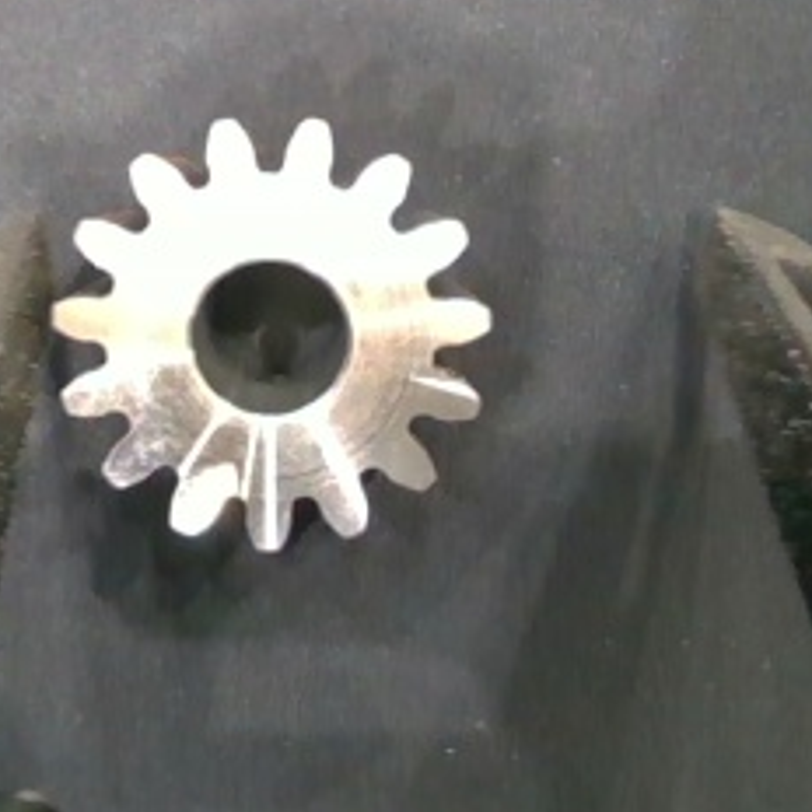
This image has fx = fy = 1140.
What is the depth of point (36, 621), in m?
0.138
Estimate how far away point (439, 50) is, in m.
0.128
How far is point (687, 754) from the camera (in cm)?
13.6
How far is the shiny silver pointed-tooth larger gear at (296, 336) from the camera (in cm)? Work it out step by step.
Physical size ~ 3.9 cm
Edge pixels: (64, 336), (481, 336)
Apparent size = 481 - 64 = 417 px
Depth = focal length * physical size / apparent size = 1140 * 3.9 / 417 = 10.7 cm
